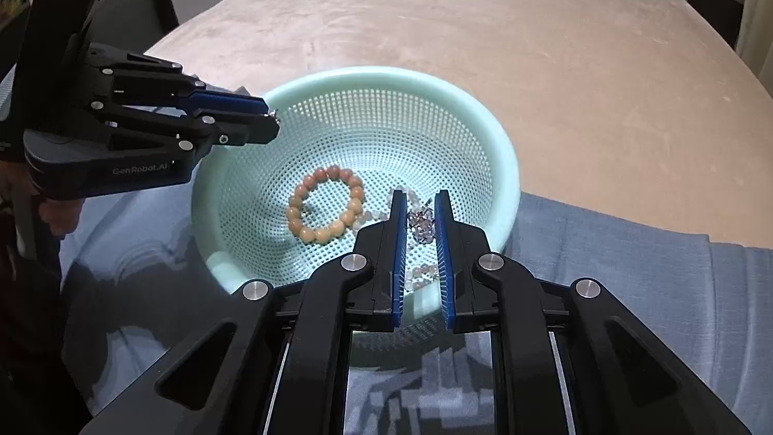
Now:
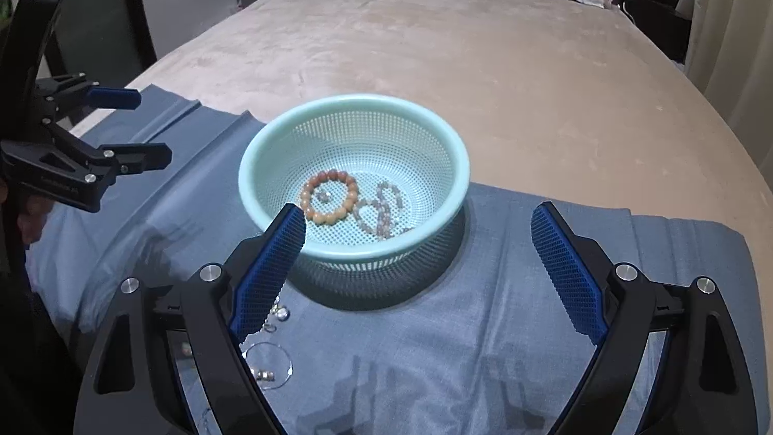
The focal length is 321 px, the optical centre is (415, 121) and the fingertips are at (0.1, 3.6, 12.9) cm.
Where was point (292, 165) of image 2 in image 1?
[282, 158]
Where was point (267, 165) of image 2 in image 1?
[251, 156]
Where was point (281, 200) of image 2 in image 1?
[264, 206]
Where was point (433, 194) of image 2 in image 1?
[464, 206]
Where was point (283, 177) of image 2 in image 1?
[269, 174]
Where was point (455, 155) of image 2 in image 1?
[500, 159]
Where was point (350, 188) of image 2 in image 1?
[353, 193]
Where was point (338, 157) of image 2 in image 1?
[343, 149]
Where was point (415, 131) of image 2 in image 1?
[443, 119]
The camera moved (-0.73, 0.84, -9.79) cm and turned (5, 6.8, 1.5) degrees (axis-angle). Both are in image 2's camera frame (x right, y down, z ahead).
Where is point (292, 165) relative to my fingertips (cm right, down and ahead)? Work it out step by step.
Same point in image 1: (282, 158)
Lens distortion: small
Without the rotation = (282, 158) rotated by (-5, -6.8, -1.5) degrees = (234, 194)
Parallax in x = 234 - 292 = -58 px
Pixels from centre = 234 - 415 = -181 px
Depth = (focal length · move right - pixels from centre · move ahead) / parallax = (321 · (-0.73) - (-181) · (-9.79)) / (-58) = (-234.33 - 1771.99) / (-58) = -2006.32 / (-58) = 34.6 cm
Right of the camera ≈ -13.9 cm
Down from the camera ≈ 5.0 cm
Offset = (right, down, depth) - fingertips = (-13.9, 5.0, 34.6) - (0.1, 3.6, 12.9) = (-14.0, 1.4, 21.7) cm
Would closing now pinch that exact spot? no
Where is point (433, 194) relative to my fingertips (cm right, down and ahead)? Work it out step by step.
Same point in image 1: (464, 206)
Lens distortion: small
Without the rotation = (464, 206) rotated by (-5, -6.8, -1.5) degrees = (429, 235)
Parallax in y = 235 - 194 = 41 px
Pixels from centre = 235 - 121 = 114 px
Depth = (focal length · move down - pixels from centre · move ahead) / parallax = (321 · 0.84 - 114 · (-9.79)) / 41 = (269.64 - (-1116.06)) / 41 = 1385.7 / 41 = 33.8 cm
Right of the camera = (x - centre x) · depth / focal length = (433 - 415) · 33.8 / 321 = 1.9 cm
Down from the camera = (y - centre y) · depth / focal length = (194 - 121) · 33.8 / 321 = 7.7 cm
Offset = (right, down, depth) - fingertips = (1.9, 7.7, 33.8) - (0.1, 3.6, 12.9) = (1.8, 4.1, 20.9) cm
Would closing now pinch that exact spot? no
